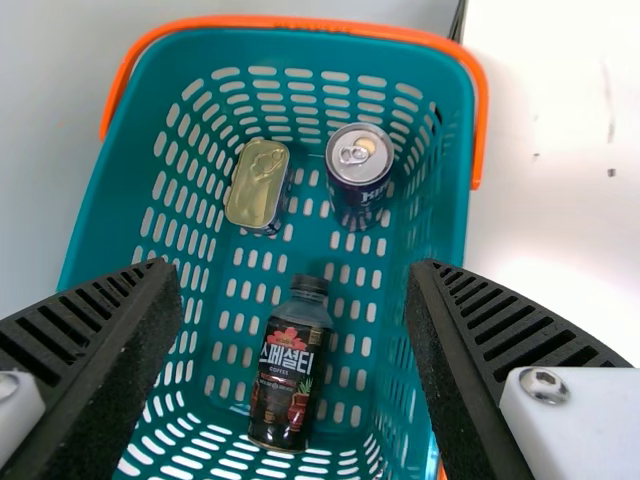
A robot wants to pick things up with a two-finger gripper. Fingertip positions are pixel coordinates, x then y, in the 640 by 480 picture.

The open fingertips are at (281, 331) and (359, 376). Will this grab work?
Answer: No

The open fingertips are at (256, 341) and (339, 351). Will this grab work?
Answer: Yes

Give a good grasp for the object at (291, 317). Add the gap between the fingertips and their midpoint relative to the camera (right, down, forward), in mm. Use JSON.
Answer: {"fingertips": [[255, 347], [335, 366]], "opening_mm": 84, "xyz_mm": [-26, 124, 392]}

